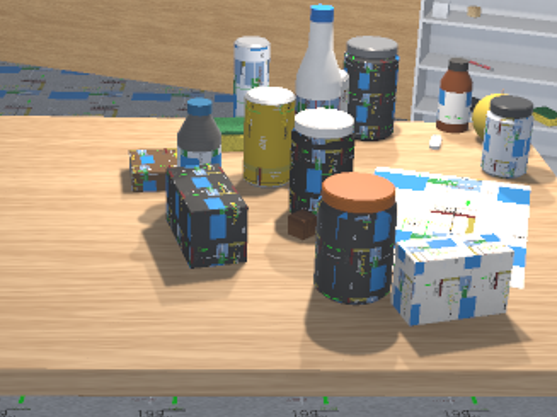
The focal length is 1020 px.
Check whether the distance from the camera to the box near (150,167) exceeds 80 centimetres. Answer yes or no.
=> Yes
I'm checking: the jar near (506,137) further than 59 centimetres from the camera? Answer yes or no.
=> Yes
Distance of pixel (378,77) relative to the jar near (506,137)? A rough figure will do. Write numbers in words.
=> Twenty-one centimetres
Distance of pixel (404,278) from the lens? A rough figure will do. Write numbers in words.
=> One hundred four centimetres
Please estimate how far the box near (150,167) lies from pixel (404,278). A rough figure will do. Write numbers in words.
=> Forty-three centimetres
